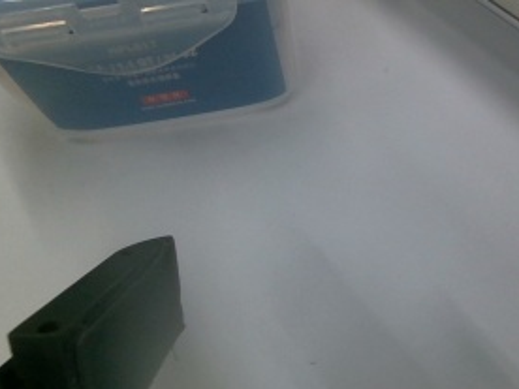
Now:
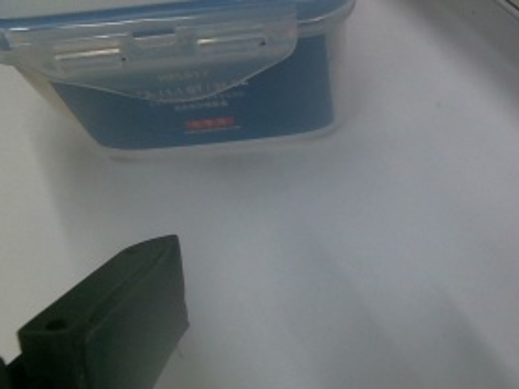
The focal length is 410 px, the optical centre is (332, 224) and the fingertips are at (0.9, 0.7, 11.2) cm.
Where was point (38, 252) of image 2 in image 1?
[9, 248]
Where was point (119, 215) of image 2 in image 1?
[89, 204]
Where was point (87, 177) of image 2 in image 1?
[48, 163]
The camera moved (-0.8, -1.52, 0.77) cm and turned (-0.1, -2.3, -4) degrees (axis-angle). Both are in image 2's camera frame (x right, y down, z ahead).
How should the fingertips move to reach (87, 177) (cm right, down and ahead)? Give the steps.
Match in image 1: (48, 163)
Lens distortion: small
Without the rotation = (48, 163) rotated by (0.1, 2.3, 4) degrees = (76, 145)
Disparity in y = 145 - 177 = -32 px
Pixels from centre = 145 - 224 = -79 px
Depth = (focal length × move down - pixels from centre × move ahead) / disparity = (410 × (-1.52) - (-79) × 0.77) / (-32) = (-623.2 - (-60.83)) / (-32) = -562.37 / (-32) = 17.6 cm
Right of the camera = (x - centre x) × depth / focal length = (87 - 332) × 17.6 / 410 = -10.5 cm
Down from the camera = (y - centre y) × depth / focal length = (177 - 224) × 17.6 / 410 = -2.0 cm
From the fingertips = (right, down, depth) - fingertips = (-10.5, -2.0, 17.6) - (0.9, 0.7, 11.2) = (-11.4, -2.7, 6.4) cm
Between the fingers? no
